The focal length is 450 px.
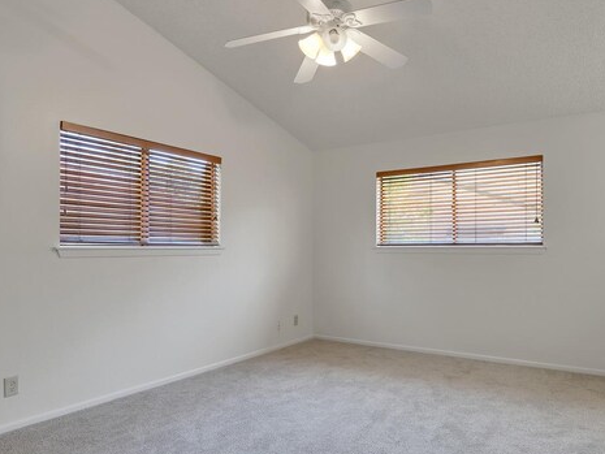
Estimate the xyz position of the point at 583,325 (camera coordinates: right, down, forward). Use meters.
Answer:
(2.47, 0.87, 3.70)

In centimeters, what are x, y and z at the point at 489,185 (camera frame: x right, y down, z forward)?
(185, -41, 429)

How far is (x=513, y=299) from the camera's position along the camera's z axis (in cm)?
404

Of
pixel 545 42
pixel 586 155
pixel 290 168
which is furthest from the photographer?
pixel 290 168

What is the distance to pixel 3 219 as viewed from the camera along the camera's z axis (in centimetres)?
290

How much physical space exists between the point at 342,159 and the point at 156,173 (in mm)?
2210

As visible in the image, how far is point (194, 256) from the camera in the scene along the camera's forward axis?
4.06m

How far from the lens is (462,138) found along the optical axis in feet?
14.5

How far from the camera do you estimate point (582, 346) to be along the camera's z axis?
3706 millimetres

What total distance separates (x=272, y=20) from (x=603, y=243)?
3280mm

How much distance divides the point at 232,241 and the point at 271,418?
1935 millimetres

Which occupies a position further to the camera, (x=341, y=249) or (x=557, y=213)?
(x=341, y=249)

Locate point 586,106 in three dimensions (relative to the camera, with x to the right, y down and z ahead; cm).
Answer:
(242, -103, 366)

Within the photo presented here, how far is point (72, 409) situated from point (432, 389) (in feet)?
8.47

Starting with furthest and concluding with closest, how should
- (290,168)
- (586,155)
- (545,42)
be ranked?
1. (290,168)
2. (586,155)
3. (545,42)

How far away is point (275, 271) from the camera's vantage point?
490 centimetres

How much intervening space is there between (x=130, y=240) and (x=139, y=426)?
144 cm

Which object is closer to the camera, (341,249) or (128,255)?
(128,255)

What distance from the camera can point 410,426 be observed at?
2.68 metres

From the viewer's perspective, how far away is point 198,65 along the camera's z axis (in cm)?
414

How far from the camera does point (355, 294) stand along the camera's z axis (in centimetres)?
506

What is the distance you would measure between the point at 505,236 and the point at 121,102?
11.6ft
